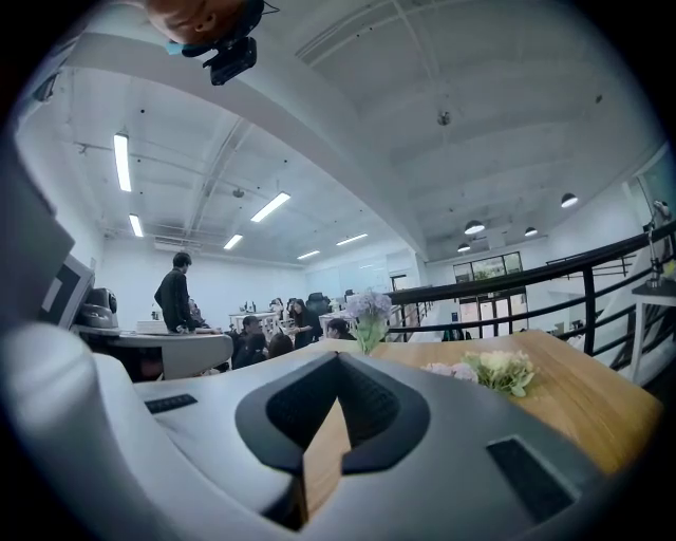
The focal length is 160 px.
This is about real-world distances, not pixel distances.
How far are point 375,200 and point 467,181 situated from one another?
3519mm

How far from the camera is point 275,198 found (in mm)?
2472

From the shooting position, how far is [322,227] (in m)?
5.66

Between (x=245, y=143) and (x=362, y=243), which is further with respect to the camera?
(x=362, y=243)

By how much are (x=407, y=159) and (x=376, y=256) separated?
330.9 cm

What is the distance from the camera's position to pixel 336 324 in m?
1.77

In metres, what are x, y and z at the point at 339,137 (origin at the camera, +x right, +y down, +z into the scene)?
(0.022, -1.199, 1.197)

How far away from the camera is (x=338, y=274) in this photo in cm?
606.6

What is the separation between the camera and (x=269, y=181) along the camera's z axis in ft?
9.91

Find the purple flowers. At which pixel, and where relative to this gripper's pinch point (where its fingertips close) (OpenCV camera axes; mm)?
(369, 306), offset (90, 39, 297)

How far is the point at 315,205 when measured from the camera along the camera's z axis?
13.890 feet

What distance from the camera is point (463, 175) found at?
3015 mm

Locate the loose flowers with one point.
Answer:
[498,370]

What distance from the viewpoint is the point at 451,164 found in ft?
8.93

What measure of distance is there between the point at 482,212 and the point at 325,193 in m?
5.58

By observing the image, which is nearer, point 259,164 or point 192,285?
point 259,164

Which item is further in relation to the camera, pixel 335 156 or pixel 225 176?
pixel 225 176

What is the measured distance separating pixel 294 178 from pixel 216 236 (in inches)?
146.11

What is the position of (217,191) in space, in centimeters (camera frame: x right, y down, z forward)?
(-264.8, -175.5, 283.9)
